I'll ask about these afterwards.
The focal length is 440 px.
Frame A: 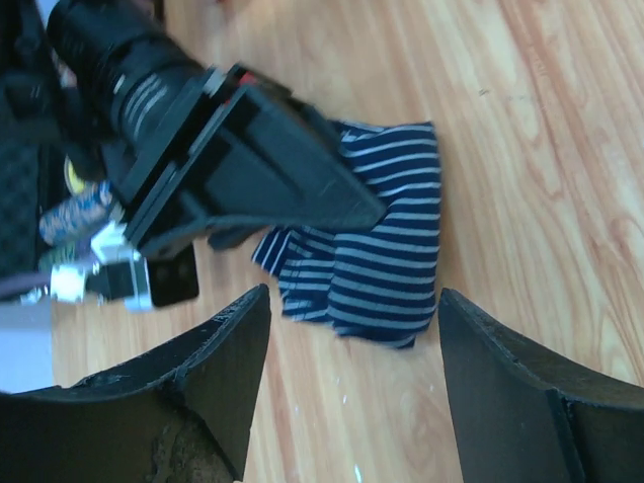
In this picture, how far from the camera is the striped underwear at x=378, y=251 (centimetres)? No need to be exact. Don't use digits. Nineteen centimetres
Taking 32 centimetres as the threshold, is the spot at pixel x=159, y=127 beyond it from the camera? No
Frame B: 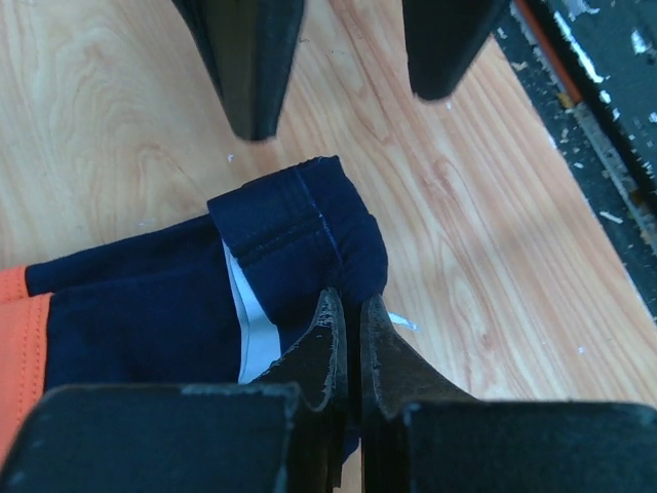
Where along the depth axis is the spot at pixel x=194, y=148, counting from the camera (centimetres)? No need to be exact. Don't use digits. Eighteen centimetres
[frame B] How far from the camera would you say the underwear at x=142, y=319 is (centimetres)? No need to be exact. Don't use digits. Fourteen centimetres
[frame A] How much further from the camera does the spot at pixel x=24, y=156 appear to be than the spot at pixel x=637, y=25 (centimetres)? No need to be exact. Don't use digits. Thirty-nine centimetres
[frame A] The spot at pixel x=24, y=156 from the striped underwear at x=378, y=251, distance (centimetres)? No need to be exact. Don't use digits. Fifty-two centimetres
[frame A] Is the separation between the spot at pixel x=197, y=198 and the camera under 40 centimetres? Yes
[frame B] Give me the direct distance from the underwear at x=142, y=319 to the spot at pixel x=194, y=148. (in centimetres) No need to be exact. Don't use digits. Seven centimetres
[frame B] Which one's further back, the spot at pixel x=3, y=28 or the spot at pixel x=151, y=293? The spot at pixel x=3, y=28
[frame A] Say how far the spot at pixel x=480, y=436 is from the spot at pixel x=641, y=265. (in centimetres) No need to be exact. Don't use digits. Ten centimetres
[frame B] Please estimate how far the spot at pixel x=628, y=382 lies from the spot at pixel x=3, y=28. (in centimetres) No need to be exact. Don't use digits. Twenty-nine centimetres
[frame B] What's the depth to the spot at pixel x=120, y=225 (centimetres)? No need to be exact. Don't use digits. Seventeen centimetres
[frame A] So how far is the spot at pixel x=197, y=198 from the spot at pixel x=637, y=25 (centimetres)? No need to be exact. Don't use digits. Nineteen centimetres
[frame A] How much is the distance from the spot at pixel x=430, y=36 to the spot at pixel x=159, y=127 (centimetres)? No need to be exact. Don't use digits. Fourteen centimetres
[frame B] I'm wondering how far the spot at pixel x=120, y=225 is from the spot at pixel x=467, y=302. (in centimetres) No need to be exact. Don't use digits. Fourteen centimetres
